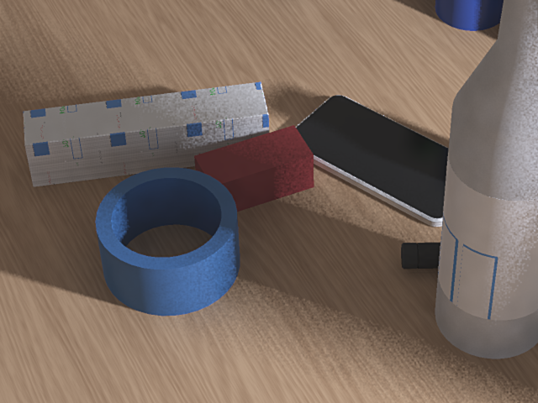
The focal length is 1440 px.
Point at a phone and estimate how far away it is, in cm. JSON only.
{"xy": [378, 156], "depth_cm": 107.9}
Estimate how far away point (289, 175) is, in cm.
105.1
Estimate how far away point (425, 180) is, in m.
1.06
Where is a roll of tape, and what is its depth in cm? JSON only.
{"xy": [164, 207], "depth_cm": 103.4}
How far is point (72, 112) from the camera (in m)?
1.07
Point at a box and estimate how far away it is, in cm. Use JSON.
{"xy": [139, 132], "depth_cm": 105.5}
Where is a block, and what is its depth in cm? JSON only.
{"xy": [261, 167], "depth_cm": 103.8}
